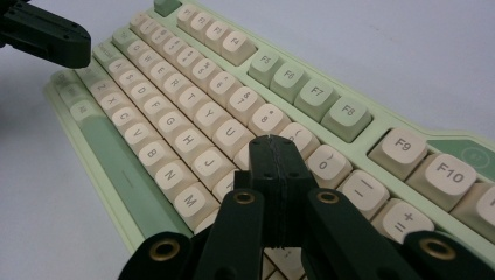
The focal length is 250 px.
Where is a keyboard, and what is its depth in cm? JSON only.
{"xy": [188, 88], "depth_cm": 15.9}
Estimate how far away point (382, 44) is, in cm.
19.1
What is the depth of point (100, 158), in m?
0.149
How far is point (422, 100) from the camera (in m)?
0.160
